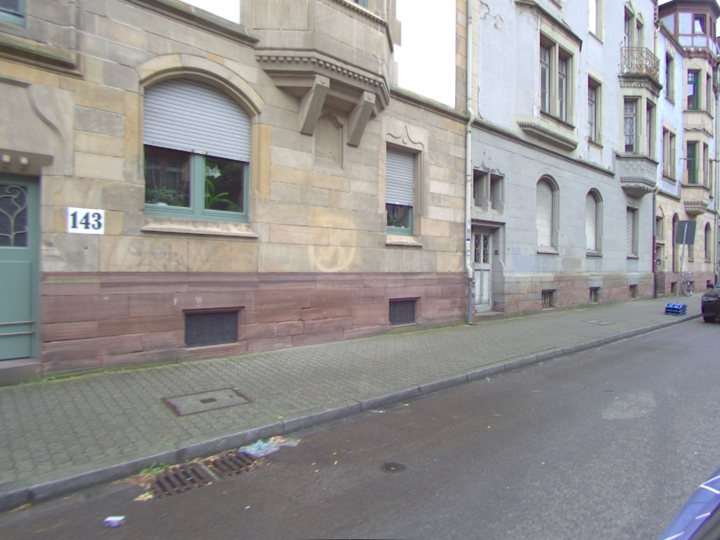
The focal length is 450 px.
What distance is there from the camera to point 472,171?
10507 mm

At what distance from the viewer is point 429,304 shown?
31.2ft

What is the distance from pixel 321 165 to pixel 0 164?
438 cm

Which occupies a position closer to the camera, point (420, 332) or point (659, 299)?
point (420, 332)

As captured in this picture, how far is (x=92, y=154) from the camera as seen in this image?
5405 mm

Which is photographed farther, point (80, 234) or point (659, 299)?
point (659, 299)

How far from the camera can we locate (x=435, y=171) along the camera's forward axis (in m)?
9.65

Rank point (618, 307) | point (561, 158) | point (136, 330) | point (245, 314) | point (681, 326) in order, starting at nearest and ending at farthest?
point (136, 330) < point (245, 314) < point (681, 326) < point (561, 158) < point (618, 307)

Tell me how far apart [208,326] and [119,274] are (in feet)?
4.88

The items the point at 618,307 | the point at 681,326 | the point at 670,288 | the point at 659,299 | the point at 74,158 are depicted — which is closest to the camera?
the point at 74,158

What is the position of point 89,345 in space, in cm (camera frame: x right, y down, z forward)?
(-326, 88, 536)

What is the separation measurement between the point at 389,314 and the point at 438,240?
2.16 metres

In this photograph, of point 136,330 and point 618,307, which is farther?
point 618,307

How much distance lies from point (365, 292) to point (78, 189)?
479cm

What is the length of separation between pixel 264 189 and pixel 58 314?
10.5 ft

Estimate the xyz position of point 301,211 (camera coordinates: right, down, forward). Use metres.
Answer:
(-0.97, -0.94, 7.42)

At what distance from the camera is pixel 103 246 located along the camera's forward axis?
548cm

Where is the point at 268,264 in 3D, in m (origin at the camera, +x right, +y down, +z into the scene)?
(-1.44, -0.08, 7.04)

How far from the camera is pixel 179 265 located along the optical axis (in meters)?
6.11

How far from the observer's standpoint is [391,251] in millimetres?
8805

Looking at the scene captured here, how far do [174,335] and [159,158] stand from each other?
4431 millimetres

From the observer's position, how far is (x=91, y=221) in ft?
17.8

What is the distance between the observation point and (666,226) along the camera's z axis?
20.6 m
